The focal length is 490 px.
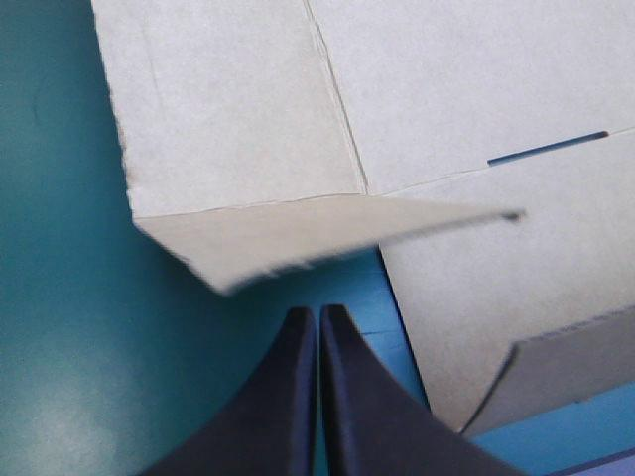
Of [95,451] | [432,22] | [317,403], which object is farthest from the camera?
[432,22]

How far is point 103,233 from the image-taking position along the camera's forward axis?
20.9 cm

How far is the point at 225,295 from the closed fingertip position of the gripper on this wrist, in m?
0.089

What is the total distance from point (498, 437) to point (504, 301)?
2.08 inches

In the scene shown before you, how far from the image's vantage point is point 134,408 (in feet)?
0.628

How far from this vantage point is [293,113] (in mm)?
227

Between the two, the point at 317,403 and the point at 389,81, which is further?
the point at 389,81

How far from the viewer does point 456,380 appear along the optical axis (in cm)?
19.8

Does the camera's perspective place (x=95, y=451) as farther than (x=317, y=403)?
Yes

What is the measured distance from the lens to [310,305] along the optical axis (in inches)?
8.04

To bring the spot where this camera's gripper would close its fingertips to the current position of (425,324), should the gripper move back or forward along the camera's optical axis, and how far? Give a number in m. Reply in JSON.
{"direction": "forward", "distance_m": 0.083}

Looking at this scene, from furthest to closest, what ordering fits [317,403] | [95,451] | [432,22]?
[432,22], [95,451], [317,403]

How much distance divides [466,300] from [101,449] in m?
0.155

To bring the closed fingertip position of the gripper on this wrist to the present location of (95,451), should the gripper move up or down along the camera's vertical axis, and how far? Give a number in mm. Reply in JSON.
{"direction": "down", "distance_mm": 58}

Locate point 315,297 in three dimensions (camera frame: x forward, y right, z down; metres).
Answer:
(0.205, 0.001, 0.035)

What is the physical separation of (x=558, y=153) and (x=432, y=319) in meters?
0.097

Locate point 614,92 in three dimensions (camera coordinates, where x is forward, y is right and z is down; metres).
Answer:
(0.234, 0.142, -0.057)

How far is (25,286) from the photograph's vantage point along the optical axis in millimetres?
202

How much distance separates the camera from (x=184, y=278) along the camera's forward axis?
0.674 feet

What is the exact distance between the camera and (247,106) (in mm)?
227

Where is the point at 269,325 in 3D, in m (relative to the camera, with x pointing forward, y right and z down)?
(0.201, -0.018, 0.046)

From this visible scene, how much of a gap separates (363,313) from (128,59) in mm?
159

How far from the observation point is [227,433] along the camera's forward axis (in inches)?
2.66

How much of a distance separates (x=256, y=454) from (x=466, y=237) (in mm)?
170

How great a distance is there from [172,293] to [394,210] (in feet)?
0.327

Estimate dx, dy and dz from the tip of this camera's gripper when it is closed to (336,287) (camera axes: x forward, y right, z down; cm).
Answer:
(8.7, 0.8, 0.0)

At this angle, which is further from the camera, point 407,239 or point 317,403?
point 407,239
